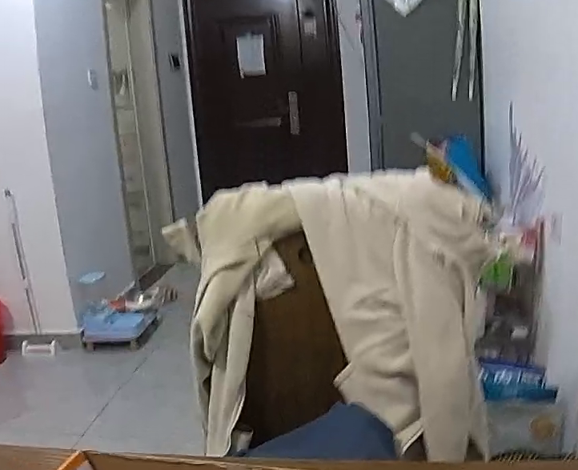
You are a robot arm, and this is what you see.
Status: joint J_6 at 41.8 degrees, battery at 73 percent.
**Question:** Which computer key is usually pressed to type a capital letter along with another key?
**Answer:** The Shift key

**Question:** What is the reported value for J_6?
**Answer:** 41.8 degrees

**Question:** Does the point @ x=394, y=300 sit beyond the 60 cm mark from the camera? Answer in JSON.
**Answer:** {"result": true}

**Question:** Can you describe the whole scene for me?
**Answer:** Cream-colored clothing is draped over a brown wooden chair back in a room with a grey tiled floor. Behind it is a dark door with a metal handle and a paper stuck on it. Assorted items are piled along the right wall, and a few things sit on the floor at the left.

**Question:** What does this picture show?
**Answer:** It shows a room indoors with cream-colored clothing hung over a brown chair back in front of a dark door.

